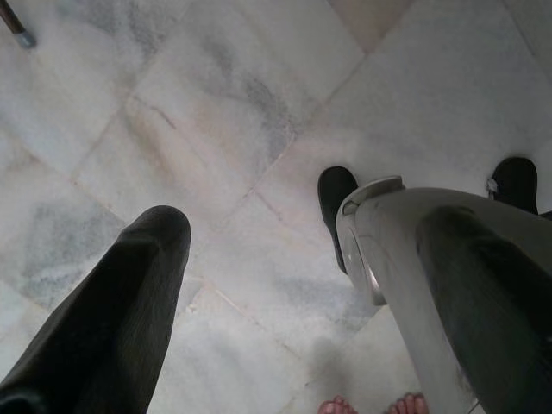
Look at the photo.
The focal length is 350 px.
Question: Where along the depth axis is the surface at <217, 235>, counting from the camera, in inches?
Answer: 24.0 in

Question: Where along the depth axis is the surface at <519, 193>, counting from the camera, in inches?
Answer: 21.5 in

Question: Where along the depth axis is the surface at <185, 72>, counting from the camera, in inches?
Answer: 22.7 in

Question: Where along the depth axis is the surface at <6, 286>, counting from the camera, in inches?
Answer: 25.6 in

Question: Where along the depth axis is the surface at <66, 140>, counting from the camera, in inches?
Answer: 23.8 in

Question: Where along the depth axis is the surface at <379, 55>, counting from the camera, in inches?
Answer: 21.9 in

